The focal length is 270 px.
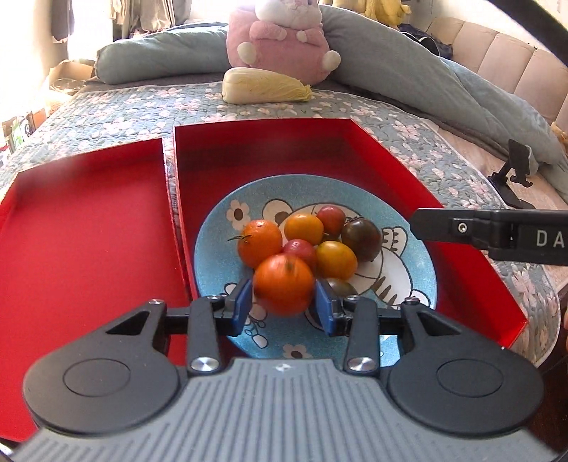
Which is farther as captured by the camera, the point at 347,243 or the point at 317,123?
the point at 317,123

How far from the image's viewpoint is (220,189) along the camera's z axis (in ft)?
0.934

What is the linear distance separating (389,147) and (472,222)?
395 mm

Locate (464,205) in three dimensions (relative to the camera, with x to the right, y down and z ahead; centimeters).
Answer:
(28.2, -3.0, 34.7)

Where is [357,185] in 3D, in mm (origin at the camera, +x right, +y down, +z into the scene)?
(90, -48, 323)

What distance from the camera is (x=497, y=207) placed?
0.362 m

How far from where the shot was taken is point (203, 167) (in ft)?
0.985

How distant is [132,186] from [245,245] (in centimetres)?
18.2

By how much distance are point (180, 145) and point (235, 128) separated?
0.066 meters

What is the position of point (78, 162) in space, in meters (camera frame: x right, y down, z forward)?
(-0.273, -0.081, 0.265)

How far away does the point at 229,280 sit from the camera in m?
0.201

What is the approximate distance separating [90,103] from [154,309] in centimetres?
69.0

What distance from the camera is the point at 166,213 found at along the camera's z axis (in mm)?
253

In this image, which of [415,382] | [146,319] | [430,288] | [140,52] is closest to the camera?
[415,382]

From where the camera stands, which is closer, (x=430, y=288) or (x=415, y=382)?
(x=415, y=382)

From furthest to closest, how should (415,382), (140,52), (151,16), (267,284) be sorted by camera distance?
(151,16) > (140,52) > (267,284) > (415,382)

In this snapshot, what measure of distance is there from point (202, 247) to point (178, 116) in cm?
36.5

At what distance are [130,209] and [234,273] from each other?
0.143 m

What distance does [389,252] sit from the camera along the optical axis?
24.6 centimetres

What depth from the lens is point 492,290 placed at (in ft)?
0.583

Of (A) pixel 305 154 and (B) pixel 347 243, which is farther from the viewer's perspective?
(A) pixel 305 154

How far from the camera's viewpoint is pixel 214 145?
29.0cm

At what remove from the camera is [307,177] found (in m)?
0.274
